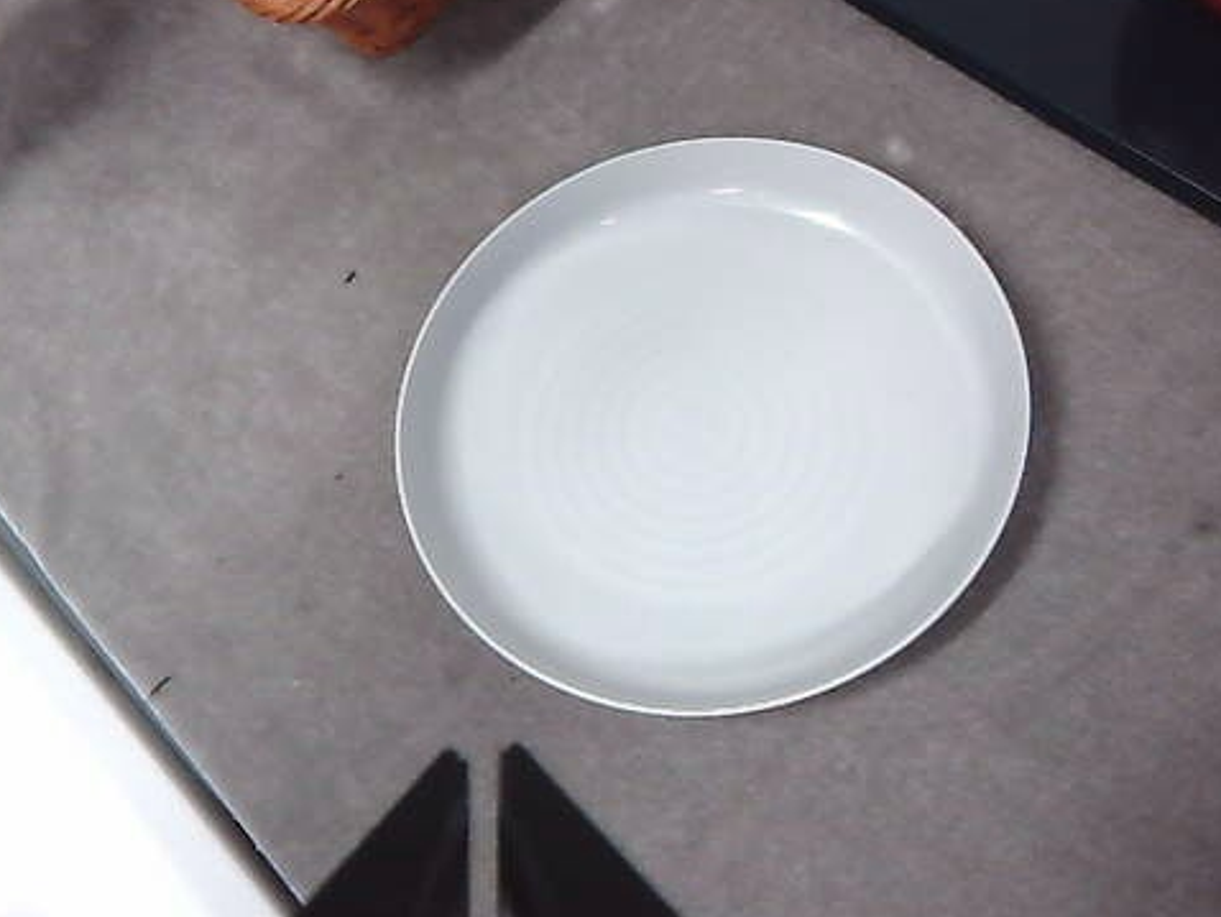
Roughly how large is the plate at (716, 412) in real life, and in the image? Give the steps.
Real size ≈ 18.4 cm
Opposite edges: (397, 426), (1028, 426)
Apparent size = 1028 - 397 = 631 px
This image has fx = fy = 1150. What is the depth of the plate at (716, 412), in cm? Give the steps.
Depth = focal length × real size / apparent size = 1150 × 18.4 / 631 = 33.5 cm
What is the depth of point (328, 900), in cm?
9.0
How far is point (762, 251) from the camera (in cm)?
36.6
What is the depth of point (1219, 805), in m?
0.29
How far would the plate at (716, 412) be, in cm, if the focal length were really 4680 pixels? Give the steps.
Depth = focal length × real size / apparent size = 4680 × 18.4 / 631 = 136.5 cm
